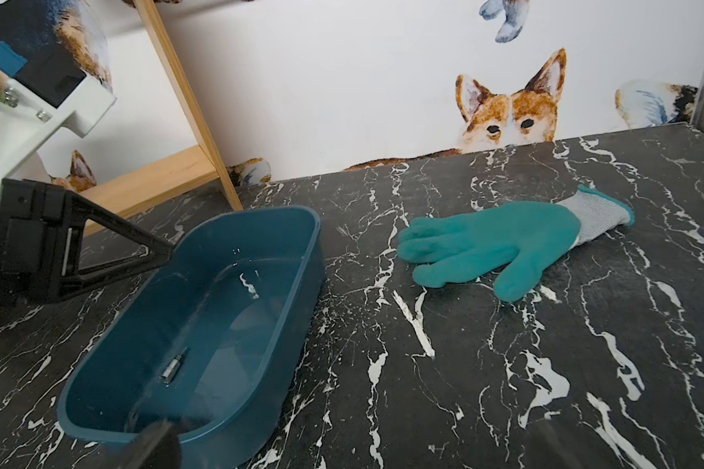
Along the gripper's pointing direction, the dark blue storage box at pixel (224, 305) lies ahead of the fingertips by 0.266 m.
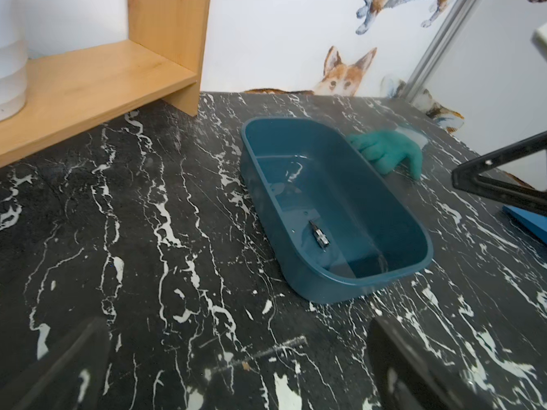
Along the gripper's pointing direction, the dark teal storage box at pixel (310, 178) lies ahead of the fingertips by 0.311 m.
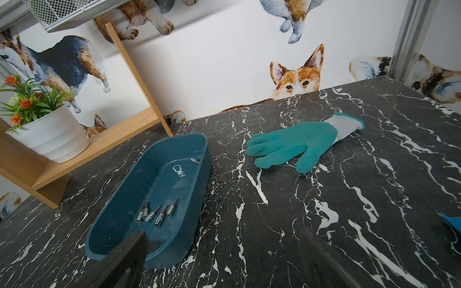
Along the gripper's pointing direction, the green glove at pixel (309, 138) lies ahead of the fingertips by 0.230 m.
